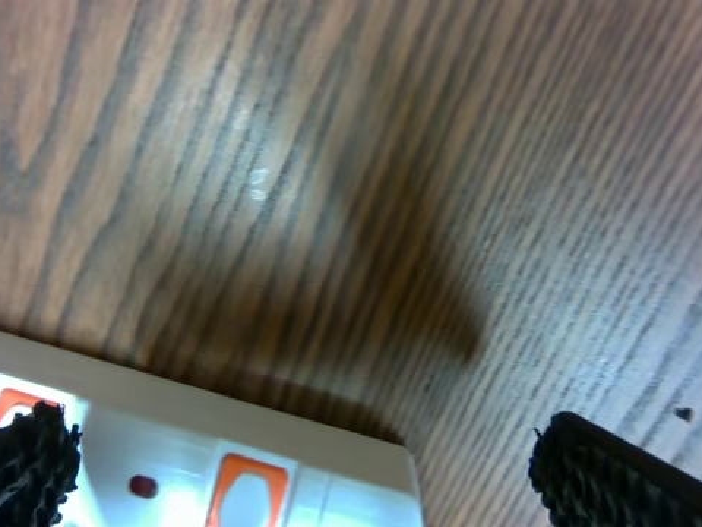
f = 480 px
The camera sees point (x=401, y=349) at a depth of 4.7 inches.
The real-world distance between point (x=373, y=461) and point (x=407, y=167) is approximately 2.7 inches.
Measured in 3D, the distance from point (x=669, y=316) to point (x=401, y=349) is 2.5 inches.
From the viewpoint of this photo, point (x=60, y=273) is 4.6 inches away.
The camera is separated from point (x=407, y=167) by 4.3 inches.
